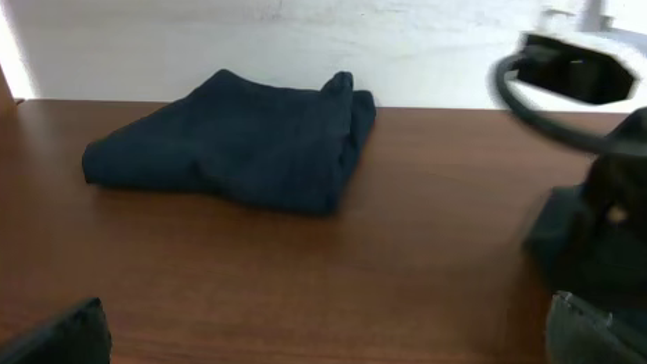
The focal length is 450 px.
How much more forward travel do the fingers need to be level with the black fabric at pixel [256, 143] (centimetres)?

36.2 cm.

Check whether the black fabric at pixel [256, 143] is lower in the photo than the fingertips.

No.

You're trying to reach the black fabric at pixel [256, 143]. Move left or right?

Left.

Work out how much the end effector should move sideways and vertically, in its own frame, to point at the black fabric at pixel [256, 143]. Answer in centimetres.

7.8 cm to the left / 12.2 cm down.

